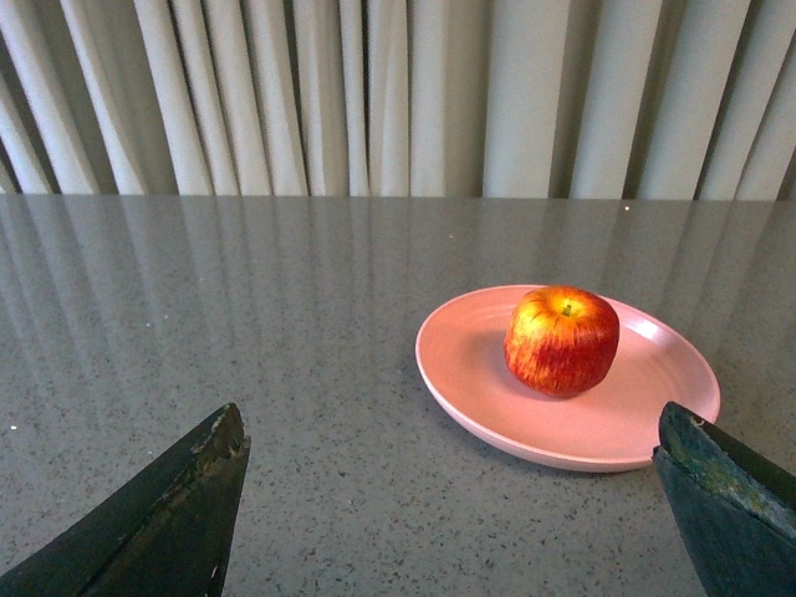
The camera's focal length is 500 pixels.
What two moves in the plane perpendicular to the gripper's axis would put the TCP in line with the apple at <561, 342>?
8.8 cm to the right / 9.6 cm down
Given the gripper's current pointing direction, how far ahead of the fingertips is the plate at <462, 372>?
20.2 cm
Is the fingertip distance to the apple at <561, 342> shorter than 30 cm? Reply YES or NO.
YES
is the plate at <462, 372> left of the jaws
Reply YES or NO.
NO
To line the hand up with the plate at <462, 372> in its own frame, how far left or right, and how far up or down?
3.7 cm to the right / 14.6 cm down
